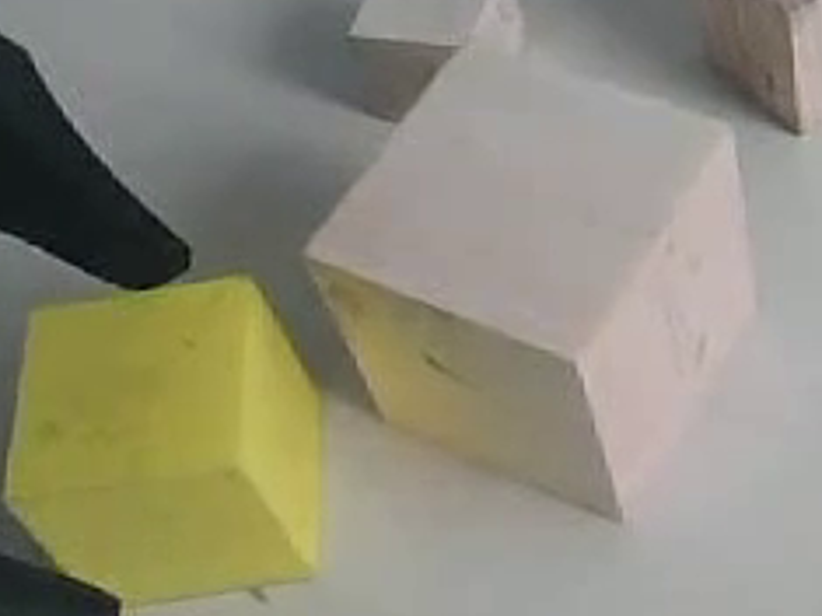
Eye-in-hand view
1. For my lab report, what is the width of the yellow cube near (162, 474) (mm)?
About 83 millimeters
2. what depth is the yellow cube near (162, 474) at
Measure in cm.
About 41.7 centimeters
